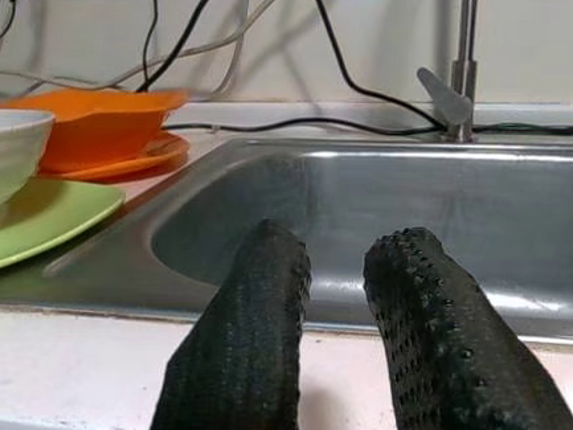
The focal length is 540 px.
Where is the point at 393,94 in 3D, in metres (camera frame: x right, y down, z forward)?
(0.135, -0.153, 0.665)

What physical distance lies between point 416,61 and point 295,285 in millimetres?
616

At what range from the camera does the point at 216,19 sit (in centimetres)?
67.4

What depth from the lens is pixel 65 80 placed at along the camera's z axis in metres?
0.73

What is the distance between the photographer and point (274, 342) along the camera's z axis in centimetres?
6.7

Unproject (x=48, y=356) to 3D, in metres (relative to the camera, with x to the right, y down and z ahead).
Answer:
(-0.090, 0.053, 0.202)

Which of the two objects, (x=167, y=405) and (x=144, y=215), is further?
(x=144, y=215)

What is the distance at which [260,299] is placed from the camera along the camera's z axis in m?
0.07

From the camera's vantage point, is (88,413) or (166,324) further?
(166,324)

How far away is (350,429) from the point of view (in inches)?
6.21

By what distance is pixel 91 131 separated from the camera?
0.45 metres

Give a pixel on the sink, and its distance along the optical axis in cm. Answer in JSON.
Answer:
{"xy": [544, 216], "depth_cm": 56.0}

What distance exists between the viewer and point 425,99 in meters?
0.66

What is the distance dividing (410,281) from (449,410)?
0.081 ft

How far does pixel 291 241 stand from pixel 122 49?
0.68m

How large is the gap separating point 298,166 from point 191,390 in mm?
528

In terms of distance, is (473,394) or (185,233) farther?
(185,233)

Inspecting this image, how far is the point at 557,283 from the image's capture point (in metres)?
0.57
